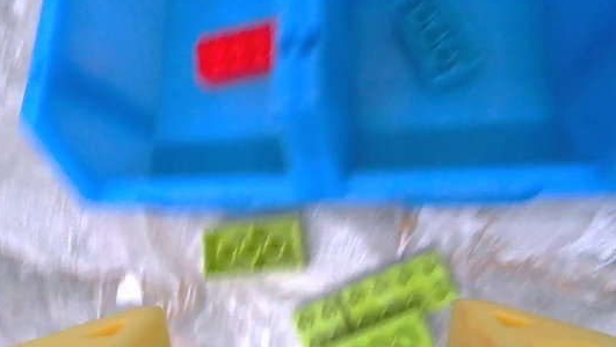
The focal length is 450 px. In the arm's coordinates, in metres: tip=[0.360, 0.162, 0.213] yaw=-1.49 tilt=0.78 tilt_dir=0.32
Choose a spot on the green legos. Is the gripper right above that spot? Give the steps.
Green legos: pixel (377, 319)
Going straight down, the gripper lands at: (380, 305)
Error right in the image ~ -0.003 m
Error up in the image ~ -0.008 m
Image right, in the arm's axes = (cos(yaw), sin(yaw)) = (cos(-1.49), sin(-1.49)) = (0.081, -0.997)
Image up, in the arm's axes = (-sin(yaw), cos(yaw)) = (0.997, 0.081)
Move = error right * image right + error up * image up = -0.003 * (0.081, -0.997) + (-0.008) * (0.997, 0.081) = (-0.008, 0.002) m
Target = tip + move = (0.360, 0.162) + (-0.008, 0.002) = (0.352, 0.164) m
Length of the move = sqrt((-0.008)**2 + 0.002**2) = 0.008 m
Lined up (within 0.02 m)? 0.008 < 0.02, so yes
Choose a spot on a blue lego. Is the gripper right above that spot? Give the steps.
Blue lego: pixel (437, 34)
Going straight down, the gripper lands at: (380, 305)
Error right in the image ~ 0.049 m
Error up in the image ~ 0.167 m
Image right, in the arm's axes = (cos(yaw), sin(yaw)) = (cos(-1.49), sin(-1.49)) = (0.081, -0.997)
Image up, in the arm's axes = (-sin(yaw), cos(yaw)) = (0.997, 0.081)
Move = error right * image right + error up * image up = 0.049 * (0.081, -0.997) + 0.167 * (0.997, 0.081) = (0.170, -0.035) m
Target = tip + move = (0.360, 0.162) + (0.170, -0.035) = (0.530, 0.127) m
Length of the move = sqrt(0.170**2 + (-0.035)**2) = 0.174 m
Lined up (within 0.02 m)? 0.174 >= 0.02, so no
